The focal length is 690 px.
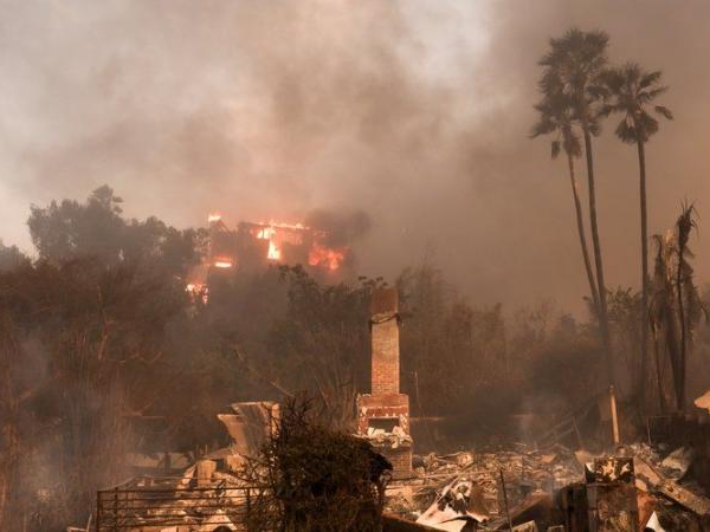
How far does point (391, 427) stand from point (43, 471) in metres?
10.0

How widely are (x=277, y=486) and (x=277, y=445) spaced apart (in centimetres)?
52

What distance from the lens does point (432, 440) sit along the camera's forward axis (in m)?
26.9

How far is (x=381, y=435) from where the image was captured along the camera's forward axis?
62.2 feet

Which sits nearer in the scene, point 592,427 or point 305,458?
point 305,458

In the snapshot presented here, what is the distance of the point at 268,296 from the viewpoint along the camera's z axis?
54517 millimetres

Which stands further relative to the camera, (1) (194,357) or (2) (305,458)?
(1) (194,357)

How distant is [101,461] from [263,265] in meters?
51.9

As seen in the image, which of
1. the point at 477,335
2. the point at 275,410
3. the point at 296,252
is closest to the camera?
the point at 275,410

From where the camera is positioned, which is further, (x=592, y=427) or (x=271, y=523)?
(x=592, y=427)

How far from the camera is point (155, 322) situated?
30232mm

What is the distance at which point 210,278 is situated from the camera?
209ft

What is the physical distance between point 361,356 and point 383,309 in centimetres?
897

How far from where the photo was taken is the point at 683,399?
958 inches

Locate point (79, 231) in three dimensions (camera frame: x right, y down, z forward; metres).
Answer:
(-23.79, -3.01, 59.60)

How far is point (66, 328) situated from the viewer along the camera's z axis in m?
24.2

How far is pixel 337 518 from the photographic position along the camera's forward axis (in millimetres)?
8454

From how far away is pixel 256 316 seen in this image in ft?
174

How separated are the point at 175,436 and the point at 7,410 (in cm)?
757

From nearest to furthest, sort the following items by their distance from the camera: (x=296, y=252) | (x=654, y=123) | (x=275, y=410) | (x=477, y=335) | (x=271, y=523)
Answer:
1. (x=271, y=523)
2. (x=275, y=410)
3. (x=654, y=123)
4. (x=477, y=335)
5. (x=296, y=252)

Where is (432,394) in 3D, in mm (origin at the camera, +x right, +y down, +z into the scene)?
(3489, 5784, 30929)

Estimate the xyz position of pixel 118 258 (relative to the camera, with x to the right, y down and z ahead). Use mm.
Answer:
(-19037, -615, 55569)

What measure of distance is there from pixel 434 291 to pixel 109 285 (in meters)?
21.8
